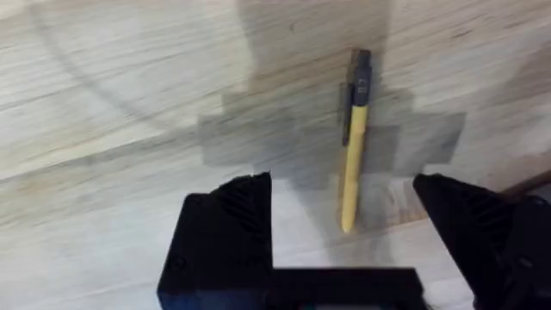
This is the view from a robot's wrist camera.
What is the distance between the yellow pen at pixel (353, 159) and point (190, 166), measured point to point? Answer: 4.6 in.
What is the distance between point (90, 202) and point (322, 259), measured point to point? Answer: 7.9 in.
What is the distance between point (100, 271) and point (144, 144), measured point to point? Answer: 5.8 in.
